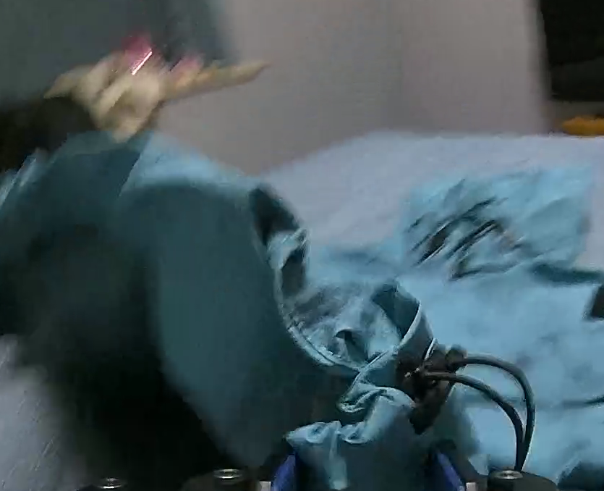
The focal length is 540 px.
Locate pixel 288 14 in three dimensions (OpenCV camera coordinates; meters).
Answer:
(-0.095, -1.167, 2.553)

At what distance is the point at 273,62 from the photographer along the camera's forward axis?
2.536m

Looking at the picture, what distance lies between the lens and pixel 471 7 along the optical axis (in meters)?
2.293

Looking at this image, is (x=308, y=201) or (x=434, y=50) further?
(x=434, y=50)

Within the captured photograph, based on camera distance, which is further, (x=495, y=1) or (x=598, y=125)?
(x=495, y=1)

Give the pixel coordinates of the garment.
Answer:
(133,281)

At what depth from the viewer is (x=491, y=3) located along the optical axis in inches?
87.03

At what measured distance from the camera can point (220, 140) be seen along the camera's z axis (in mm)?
2422

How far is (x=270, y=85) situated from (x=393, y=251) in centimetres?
188.2

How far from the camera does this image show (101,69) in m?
2.092

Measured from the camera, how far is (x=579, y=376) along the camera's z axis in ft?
1.642

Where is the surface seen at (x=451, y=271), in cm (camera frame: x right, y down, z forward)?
(22.1, 3.6, 78.0)

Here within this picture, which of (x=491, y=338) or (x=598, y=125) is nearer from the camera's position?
(x=491, y=338)

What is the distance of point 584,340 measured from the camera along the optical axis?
549 mm

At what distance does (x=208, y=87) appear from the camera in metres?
2.308

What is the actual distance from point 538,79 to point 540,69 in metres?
0.046

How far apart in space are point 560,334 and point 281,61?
7.445 feet

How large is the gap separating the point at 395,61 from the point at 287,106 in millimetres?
652
